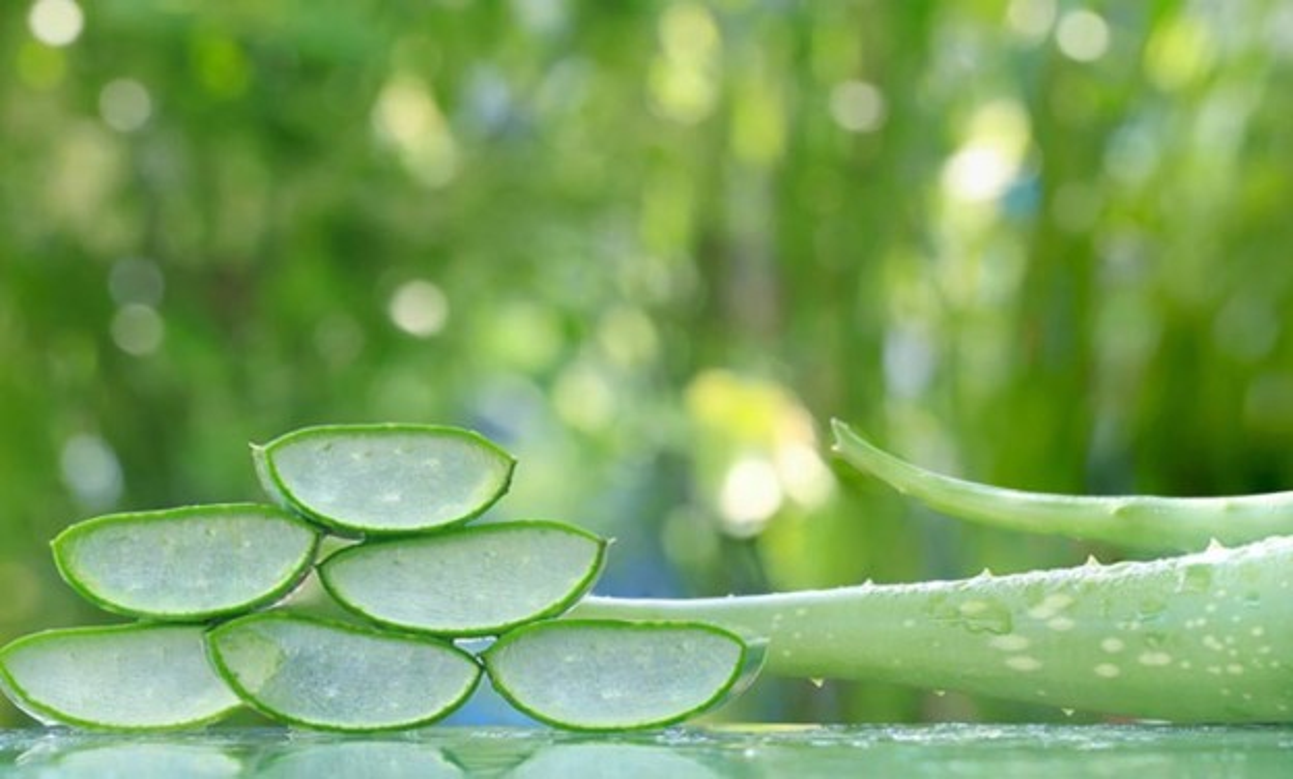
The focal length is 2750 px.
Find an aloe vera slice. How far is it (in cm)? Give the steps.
Location: (467, 576)
Edges: (328, 589), (601, 564)
Size in the image = √((601 - 328)² + (589 - 564)²) = 274 px
Actual size ≈ 5.3 cm
Distance from the camera = focal length · actual size / size in the image = 2750 · 5.3 / 274 = 53.2 cm
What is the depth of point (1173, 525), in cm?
54.9
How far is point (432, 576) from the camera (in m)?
0.532
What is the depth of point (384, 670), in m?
0.532
